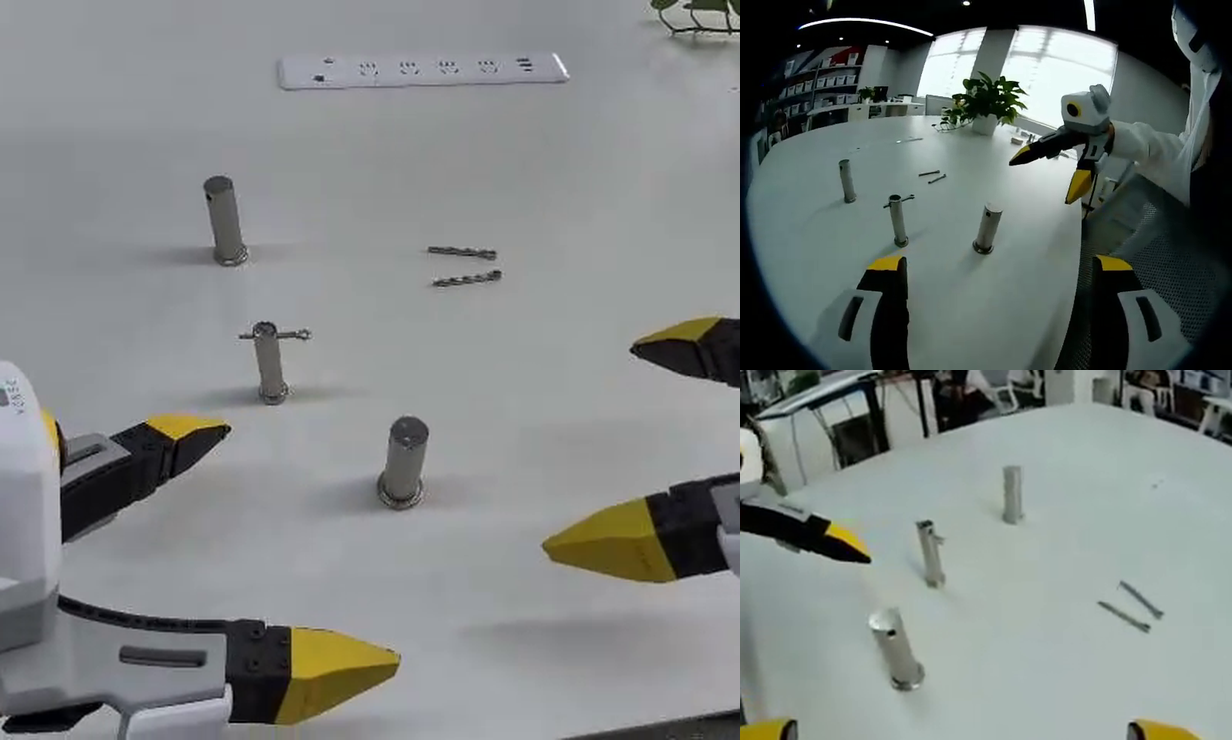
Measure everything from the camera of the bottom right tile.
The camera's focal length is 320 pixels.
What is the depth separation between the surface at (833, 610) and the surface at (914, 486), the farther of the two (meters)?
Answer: 0.205 m
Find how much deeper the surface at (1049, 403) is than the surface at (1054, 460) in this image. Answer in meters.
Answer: 2.669 m
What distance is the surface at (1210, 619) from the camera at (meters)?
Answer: 0.234 m
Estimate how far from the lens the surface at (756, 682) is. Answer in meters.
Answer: 0.199 m
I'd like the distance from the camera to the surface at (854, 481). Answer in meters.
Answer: 0.515 m
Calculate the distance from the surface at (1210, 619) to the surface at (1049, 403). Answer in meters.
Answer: 3.472 m
